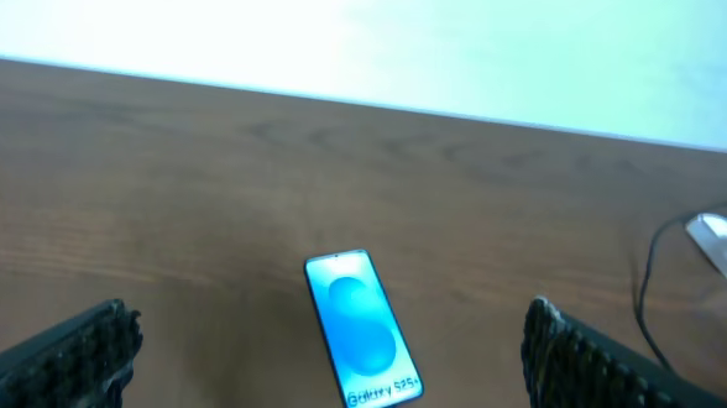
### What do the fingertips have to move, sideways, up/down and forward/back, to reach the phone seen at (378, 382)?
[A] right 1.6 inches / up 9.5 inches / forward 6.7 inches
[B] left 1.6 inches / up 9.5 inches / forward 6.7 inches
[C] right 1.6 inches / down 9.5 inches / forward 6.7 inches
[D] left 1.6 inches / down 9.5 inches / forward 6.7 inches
[C] right 1.6 inches / down 9.5 inches / forward 6.7 inches

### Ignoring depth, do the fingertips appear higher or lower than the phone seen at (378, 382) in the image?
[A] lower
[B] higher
[B] higher

